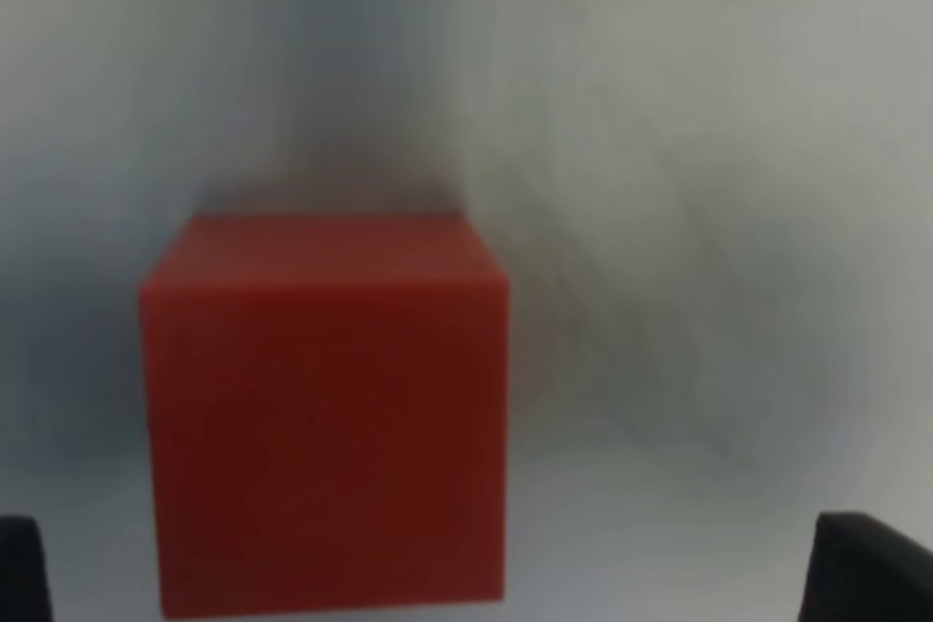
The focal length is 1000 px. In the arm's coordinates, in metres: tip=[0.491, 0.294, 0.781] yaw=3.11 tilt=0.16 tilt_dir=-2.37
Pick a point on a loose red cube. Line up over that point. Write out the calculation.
Loose red cube: at (323, 414)
Where the gripper would land: (440, 548)
Error right in the image: about -0.014 m
Error up in the image: about 0.021 m
Image right, in the arm's axes = (cos(yaw), sin(yaw)) = (cos(3.11), sin(3.11)) = (-1.000, 0.032)
Image up, in the arm's axes = (-sin(yaw), cos(yaw)) = (-0.032, -1.000)
Move = error right * image right + error up * image up = -0.014 * (-1.000, 0.032) + 0.021 * (-0.032, -1.000) = (0.013, -0.021) m
Goal = tip + move = (0.491, 0.294) + (0.013, -0.021) = (0.504, 0.273) m
Length of the move = sqrt(0.013^2 + (-0.021)^2) = 0.025 m
Already lined up (within 0.02 m)? 0.025 >= 0.02, so no
